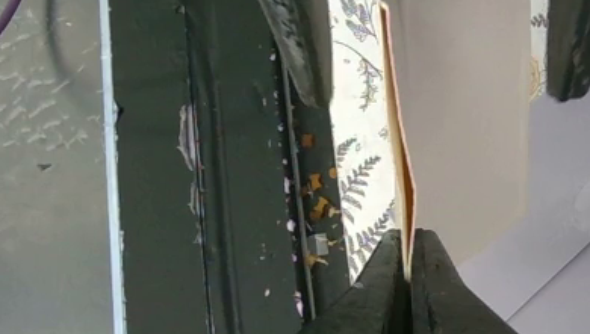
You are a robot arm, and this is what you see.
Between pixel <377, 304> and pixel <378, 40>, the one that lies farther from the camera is pixel <378, 40>.
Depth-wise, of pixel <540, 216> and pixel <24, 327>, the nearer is pixel <540, 216>.
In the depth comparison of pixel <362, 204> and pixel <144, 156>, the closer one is pixel <362, 204>.
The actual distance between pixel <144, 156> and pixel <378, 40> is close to 176 mm.
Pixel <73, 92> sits 496 mm from the camera.
